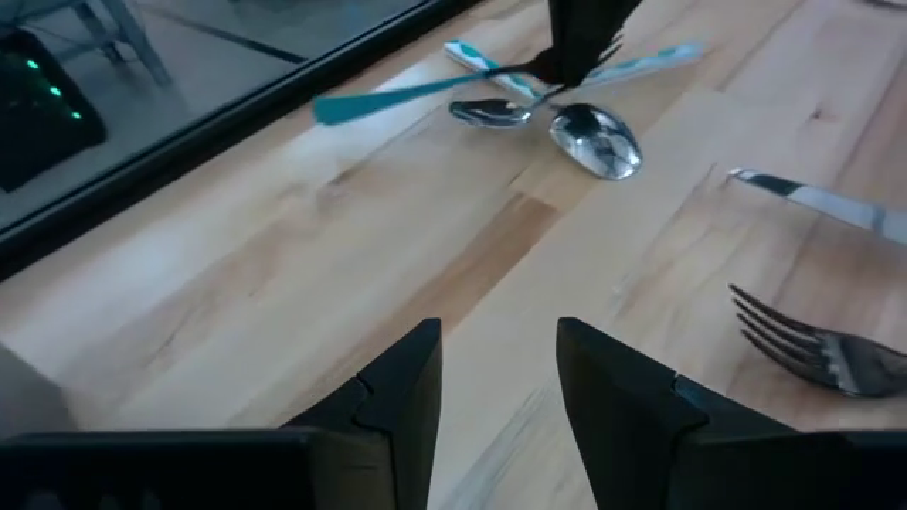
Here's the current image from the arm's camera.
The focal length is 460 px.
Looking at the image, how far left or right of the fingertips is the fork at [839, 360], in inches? About 5.0 inches right.
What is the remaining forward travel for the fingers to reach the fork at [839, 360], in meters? Close to 0.044 meters.
